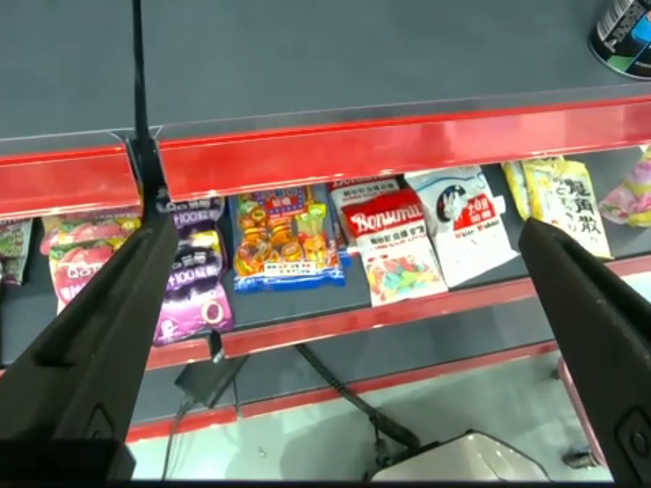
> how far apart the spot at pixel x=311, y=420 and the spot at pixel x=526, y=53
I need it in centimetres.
94.7
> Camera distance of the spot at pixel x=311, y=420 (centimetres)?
106.1
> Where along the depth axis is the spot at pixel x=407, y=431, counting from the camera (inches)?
42.0
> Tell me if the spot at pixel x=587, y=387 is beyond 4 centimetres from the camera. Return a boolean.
True
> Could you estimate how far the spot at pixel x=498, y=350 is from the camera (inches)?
42.7
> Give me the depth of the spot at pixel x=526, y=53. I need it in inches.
13.0
